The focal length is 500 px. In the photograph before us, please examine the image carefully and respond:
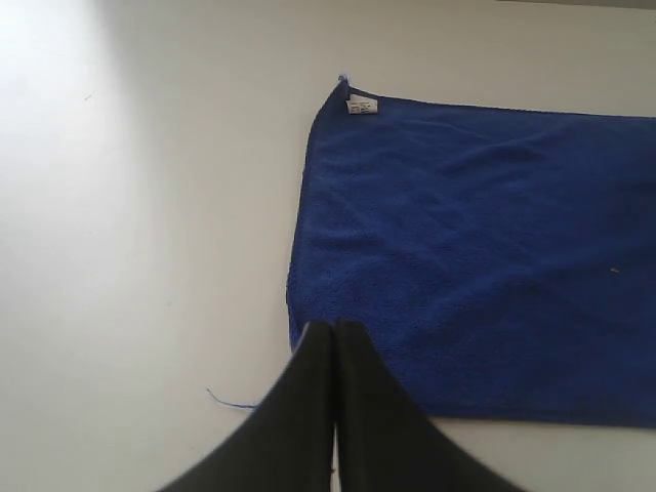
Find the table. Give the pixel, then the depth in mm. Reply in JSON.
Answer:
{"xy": [134, 256], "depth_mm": 294}

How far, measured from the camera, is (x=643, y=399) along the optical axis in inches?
9.63

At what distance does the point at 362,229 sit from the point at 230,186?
9.8cm

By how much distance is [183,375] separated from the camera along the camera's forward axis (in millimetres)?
241

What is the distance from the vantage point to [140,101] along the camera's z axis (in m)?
0.419

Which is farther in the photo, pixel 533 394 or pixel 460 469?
pixel 533 394

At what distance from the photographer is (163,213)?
32.2cm

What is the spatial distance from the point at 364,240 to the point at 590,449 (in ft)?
0.507

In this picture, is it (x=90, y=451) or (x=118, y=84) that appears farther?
(x=118, y=84)

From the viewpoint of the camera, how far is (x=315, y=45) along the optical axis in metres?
0.513

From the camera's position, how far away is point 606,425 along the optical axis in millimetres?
236

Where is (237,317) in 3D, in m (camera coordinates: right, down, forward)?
(-0.047, 0.049, 0.266)

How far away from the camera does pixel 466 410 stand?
0.235 metres

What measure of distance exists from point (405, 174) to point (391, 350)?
0.147 metres

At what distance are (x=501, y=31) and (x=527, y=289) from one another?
371mm

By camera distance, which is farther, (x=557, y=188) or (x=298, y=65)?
(x=298, y=65)

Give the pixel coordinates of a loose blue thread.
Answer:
(242, 406)

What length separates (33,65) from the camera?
1.494 feet

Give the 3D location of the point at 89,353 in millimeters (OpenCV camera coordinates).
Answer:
(-115, 63, 248)
